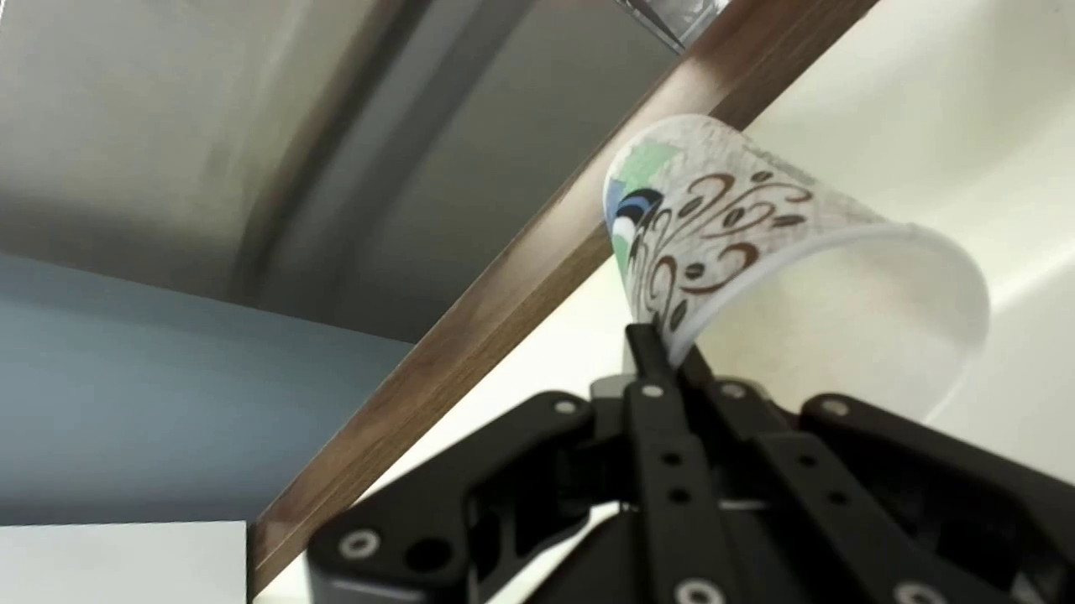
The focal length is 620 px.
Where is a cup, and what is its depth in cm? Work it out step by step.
Pixel: (823, 296)
Endpoints: (603, 196), (960, 378)
Apparent size = √((960 - 603)² + (378 - 196)²) = 401 px
Actual size ≈ 12.3 cm
Distance from the camera = focal length · actual size / apparent size = 620 · 12.3 / 401 = 19.0 cm
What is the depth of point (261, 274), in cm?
50.6
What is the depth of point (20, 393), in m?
0.470
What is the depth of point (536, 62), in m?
0.436
